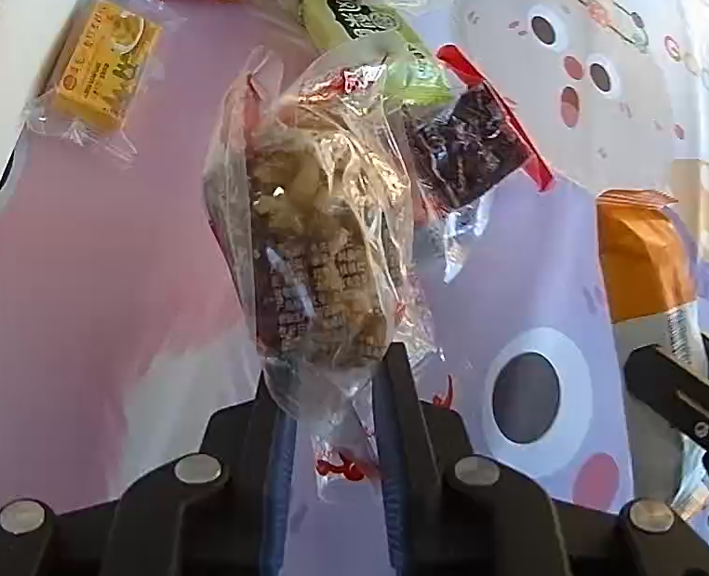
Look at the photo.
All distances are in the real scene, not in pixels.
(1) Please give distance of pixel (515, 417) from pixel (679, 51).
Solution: Around 28.9 centimetres.
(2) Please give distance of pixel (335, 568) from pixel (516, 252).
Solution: Around 15.0 centimetres.
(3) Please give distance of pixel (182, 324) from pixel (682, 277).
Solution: Around 17.4 centimetres.
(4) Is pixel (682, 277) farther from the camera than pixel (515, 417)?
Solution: no
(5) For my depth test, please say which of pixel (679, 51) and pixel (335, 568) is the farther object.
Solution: Pixel (679, 51) is the farther one.
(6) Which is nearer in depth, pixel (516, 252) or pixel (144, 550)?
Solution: Pixel (144, 550) is closest.
